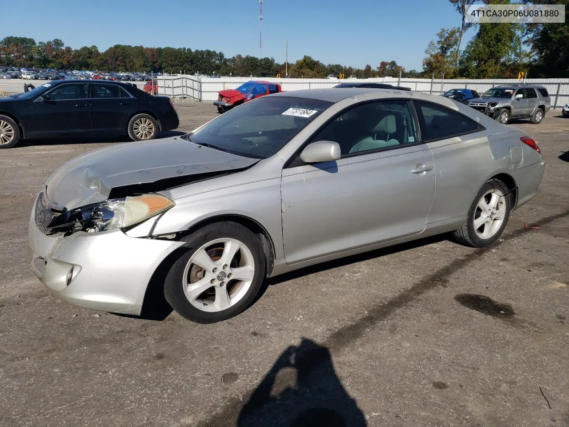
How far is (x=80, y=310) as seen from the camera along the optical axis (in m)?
3.44

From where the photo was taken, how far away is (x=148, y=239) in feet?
9.48

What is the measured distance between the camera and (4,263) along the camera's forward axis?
13.9 ft

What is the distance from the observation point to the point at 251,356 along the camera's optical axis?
2.91 metres

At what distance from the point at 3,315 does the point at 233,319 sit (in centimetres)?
164

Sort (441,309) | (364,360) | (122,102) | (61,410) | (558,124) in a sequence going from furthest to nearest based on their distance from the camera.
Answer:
(558,124), (122,102), (441,309), (364,360), (61,410)

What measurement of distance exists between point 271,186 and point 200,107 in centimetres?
2517

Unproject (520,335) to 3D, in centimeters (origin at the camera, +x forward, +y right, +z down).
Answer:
(325, 164, 85)

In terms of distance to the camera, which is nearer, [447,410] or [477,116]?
[447,410]

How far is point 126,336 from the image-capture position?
10.3ft

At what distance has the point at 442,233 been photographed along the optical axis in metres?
4.55

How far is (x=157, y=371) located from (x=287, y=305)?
1.15 meters

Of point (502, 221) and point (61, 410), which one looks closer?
point (61, 410)

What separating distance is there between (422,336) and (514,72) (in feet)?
191

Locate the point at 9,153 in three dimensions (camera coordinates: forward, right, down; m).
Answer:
(9.95, -5.85, -1.27)

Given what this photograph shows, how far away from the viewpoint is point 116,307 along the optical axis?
2.93m

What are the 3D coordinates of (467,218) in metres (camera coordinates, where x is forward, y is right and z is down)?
(4.62, 1.81, 0.05)

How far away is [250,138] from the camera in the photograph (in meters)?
4.00

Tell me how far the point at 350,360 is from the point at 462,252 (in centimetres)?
243

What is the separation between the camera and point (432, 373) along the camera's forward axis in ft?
9.15

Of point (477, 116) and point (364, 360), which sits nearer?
point (364, 360)

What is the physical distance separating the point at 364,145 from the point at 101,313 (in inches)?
96.7

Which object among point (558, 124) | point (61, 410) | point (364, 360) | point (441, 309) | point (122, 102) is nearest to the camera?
point (61, 410)
